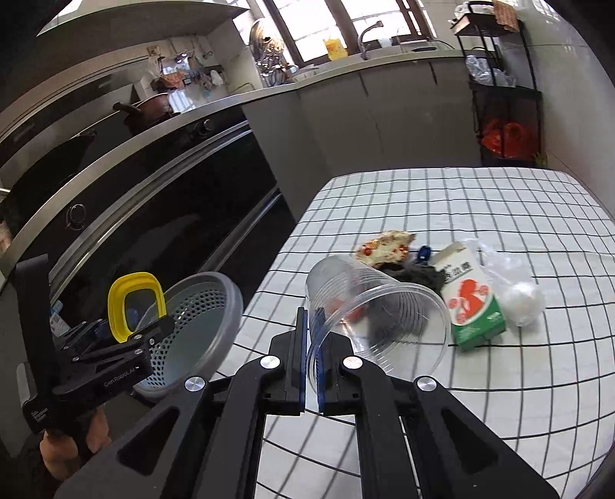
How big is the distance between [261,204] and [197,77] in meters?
1.080

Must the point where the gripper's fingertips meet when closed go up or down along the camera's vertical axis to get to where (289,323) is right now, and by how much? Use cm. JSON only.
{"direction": "down", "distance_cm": 4.3}

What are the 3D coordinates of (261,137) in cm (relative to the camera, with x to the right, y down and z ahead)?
(-18.7, -48.7, 82.2)

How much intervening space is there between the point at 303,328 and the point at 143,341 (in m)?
0.139

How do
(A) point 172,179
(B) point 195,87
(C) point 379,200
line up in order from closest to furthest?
(C) point 379,200 → (A) point 172,179 → (B) point 195,87

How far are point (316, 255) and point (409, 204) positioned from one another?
200 mm

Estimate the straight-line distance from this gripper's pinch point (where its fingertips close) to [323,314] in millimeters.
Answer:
24

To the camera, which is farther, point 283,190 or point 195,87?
point 195,87

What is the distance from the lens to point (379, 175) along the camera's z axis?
0.516m

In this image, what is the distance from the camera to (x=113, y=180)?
0.377 meters

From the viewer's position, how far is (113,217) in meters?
0.395

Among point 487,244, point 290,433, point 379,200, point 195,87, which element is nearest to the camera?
point 290,433

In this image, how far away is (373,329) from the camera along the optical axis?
15.2cm

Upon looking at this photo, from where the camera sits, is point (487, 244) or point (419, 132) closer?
point (487, 244)

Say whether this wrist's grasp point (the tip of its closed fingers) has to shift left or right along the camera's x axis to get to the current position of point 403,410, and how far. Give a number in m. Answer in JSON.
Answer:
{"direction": "right", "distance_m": 0.031}

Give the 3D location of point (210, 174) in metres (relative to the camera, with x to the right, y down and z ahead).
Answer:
(-0.297, -0.266, 0.638)

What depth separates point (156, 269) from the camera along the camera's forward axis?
50.2cm

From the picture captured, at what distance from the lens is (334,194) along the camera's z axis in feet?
1.768

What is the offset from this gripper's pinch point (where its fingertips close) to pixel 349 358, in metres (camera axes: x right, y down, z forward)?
(0.014, 0.000, -0.047)

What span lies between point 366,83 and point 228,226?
0.942 m

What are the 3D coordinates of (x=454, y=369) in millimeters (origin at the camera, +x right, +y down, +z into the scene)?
(137, 101, 175)

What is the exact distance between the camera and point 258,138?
81.0 centimetres

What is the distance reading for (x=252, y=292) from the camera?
0.814m

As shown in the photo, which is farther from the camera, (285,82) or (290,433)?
(285,82)

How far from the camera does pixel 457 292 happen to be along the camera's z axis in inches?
7.89

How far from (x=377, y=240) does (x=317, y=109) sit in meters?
1.113

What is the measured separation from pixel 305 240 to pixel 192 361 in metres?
0.388
